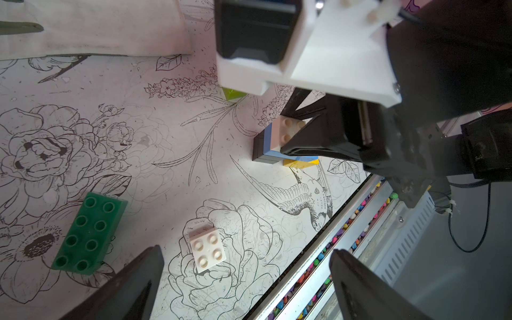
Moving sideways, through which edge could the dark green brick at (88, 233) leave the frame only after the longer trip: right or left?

Right.

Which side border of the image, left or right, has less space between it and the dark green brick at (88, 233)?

Left.

